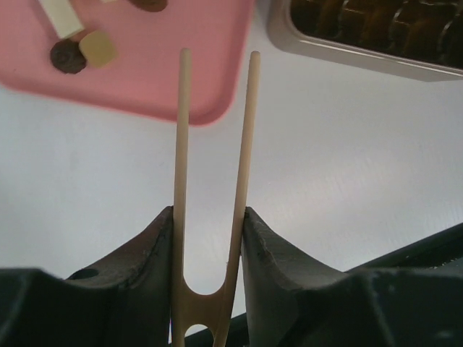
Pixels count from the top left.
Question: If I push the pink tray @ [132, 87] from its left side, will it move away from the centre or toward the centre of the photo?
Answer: Toward the centre

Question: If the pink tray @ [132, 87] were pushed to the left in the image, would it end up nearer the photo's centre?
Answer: No

